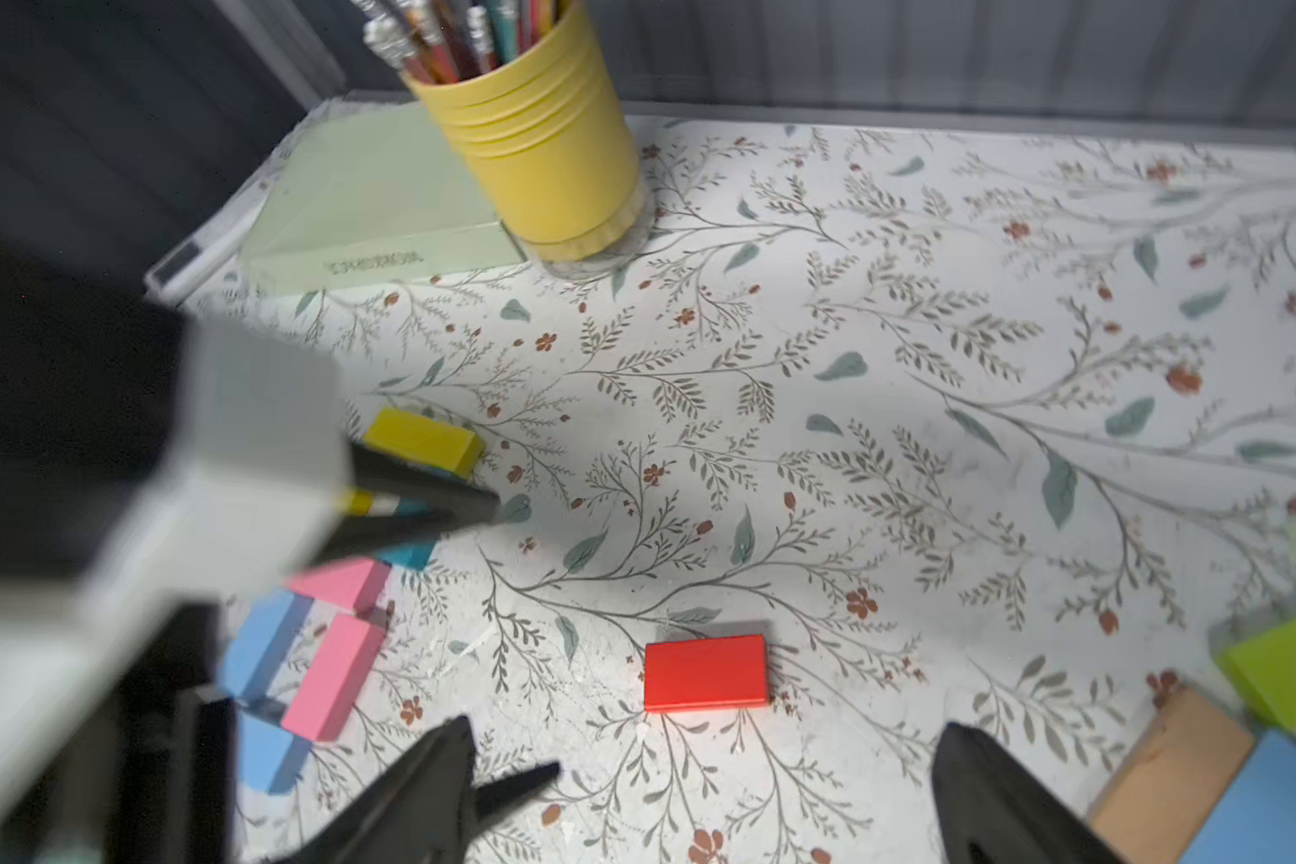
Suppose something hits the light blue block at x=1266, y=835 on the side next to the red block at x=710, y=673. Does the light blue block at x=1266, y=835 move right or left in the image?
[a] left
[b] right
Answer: b
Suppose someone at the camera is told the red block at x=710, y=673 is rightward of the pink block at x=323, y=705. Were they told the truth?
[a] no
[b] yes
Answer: b
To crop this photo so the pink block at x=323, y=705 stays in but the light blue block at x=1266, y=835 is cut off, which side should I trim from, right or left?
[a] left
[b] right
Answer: b
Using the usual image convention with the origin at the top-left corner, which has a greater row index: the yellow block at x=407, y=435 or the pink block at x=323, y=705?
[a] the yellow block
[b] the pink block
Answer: b
